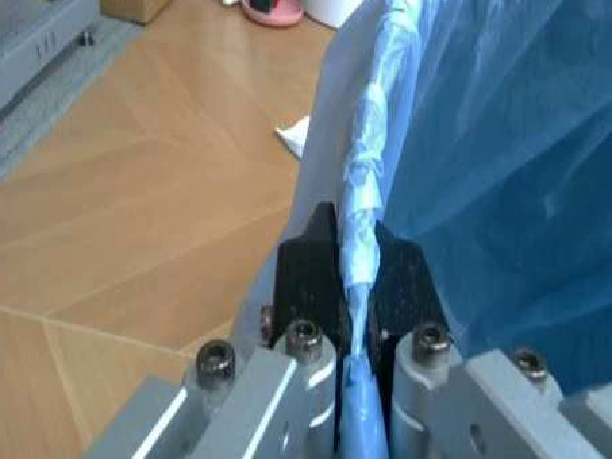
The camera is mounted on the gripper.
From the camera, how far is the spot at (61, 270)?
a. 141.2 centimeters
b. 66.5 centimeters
b
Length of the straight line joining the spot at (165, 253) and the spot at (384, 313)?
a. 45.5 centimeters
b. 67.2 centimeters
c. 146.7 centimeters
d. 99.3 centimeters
b
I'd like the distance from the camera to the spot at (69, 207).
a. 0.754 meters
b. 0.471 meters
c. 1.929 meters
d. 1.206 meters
a
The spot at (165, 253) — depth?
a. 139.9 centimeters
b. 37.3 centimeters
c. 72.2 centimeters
c
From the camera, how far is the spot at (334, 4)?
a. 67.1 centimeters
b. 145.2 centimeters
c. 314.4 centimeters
b
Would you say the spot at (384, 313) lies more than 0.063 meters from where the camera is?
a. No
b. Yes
b
